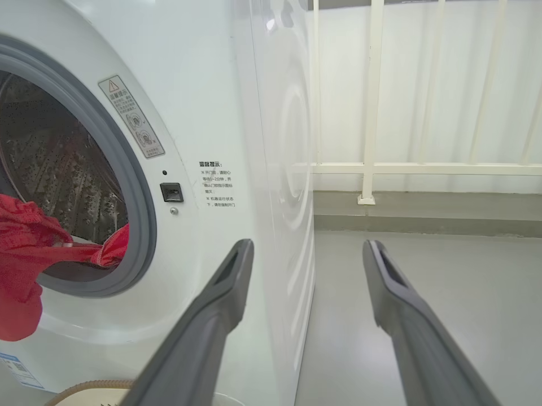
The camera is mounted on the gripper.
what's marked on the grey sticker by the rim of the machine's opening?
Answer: a warning triangle, small text and little pictures
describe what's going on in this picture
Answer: a white front-loading washing machine stands on the left with its door opening uncovered and red cloth spilling out of the drum. to the right is a bare grey floor with a pale railing along the back. two dark grey gripper fingers reach in from the bottom.
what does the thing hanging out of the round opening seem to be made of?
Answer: soft fabric
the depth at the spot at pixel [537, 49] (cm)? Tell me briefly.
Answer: Close to 77.6 centimeters.
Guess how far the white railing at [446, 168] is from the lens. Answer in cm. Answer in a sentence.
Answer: Its depth is about 95.2 centimeters.
